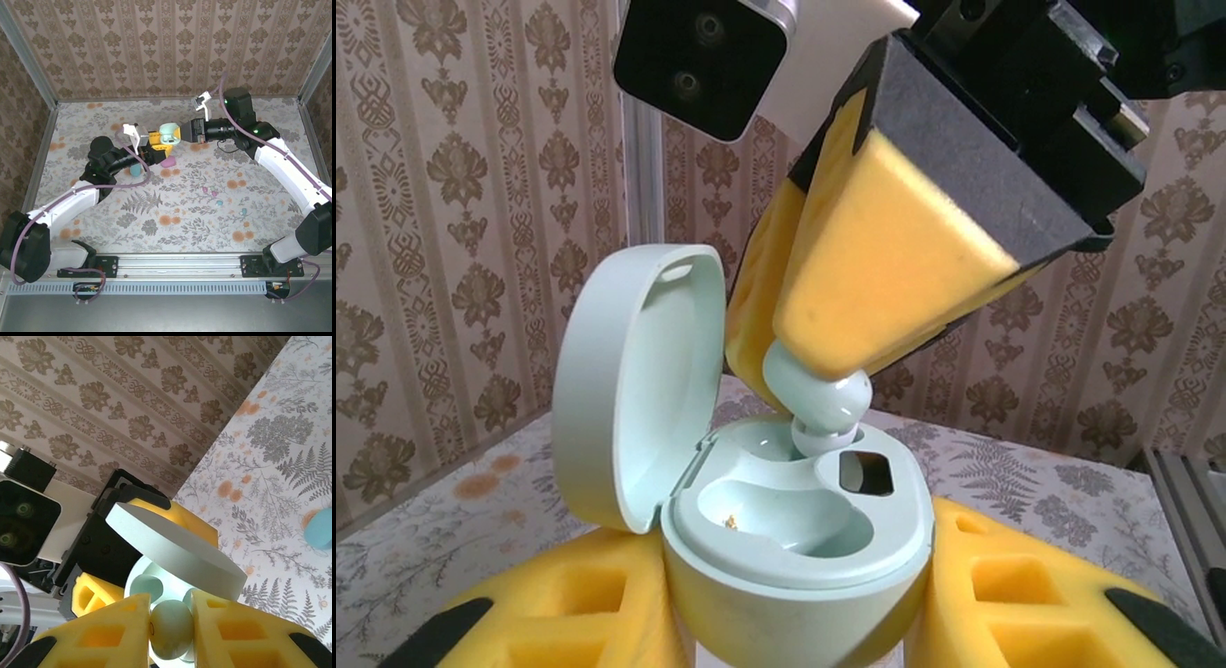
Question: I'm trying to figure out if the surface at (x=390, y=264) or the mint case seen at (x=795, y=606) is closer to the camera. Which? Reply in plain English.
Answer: Of the two, the surface at (x=390, y=264) and the mint case seen at (x=795, y=606), the one nearest the camera is the mint case seen at (x=795, y=606).

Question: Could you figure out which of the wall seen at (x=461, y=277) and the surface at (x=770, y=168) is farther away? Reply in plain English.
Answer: Of the wall seen at (x=461, y=277) and the surface at (x=770, y=168), the one with the larger depth is the surface at (x=770, y=168).

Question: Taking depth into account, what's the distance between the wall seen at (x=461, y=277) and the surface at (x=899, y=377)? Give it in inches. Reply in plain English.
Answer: The 3D distance between the wall seen at (x=461, y=277) and the surface at (x=899, y=377) comes to 22.0 inches.

